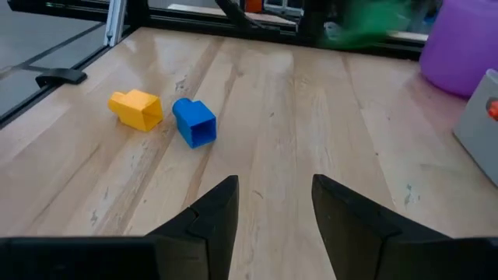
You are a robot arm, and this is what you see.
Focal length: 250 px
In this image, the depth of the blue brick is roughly 26.3 cm.
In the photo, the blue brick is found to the left of the gripper.
